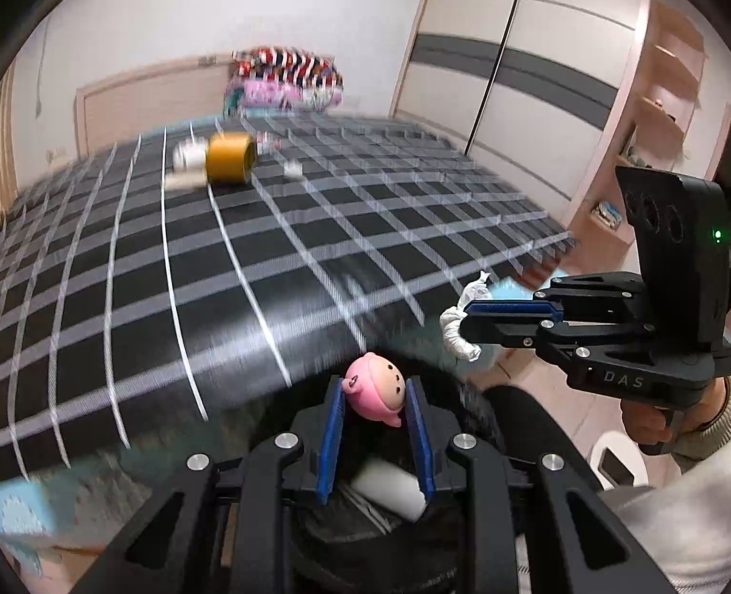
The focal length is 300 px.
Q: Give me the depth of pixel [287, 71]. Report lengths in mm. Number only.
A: 1228
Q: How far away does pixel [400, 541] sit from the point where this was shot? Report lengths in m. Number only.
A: 0.267
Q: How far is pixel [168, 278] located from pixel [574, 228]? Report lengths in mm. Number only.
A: 1905
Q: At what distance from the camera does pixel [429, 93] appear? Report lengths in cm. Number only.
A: 184.5
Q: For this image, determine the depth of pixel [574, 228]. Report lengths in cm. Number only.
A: 141.3
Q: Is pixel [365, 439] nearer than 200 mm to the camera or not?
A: no
